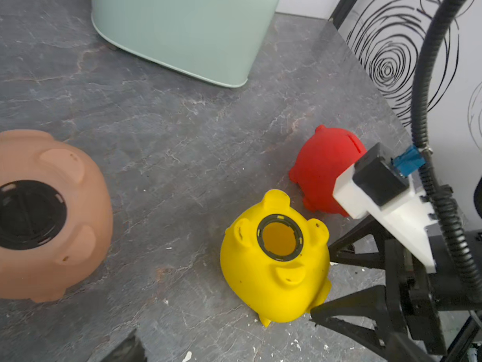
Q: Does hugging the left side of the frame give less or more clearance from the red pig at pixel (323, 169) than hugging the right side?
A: more
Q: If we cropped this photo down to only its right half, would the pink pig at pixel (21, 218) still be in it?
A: no
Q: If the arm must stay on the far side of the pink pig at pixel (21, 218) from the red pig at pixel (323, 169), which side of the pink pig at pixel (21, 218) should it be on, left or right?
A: left
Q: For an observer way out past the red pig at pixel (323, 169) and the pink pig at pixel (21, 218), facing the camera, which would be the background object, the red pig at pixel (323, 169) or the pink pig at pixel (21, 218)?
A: the pink pig
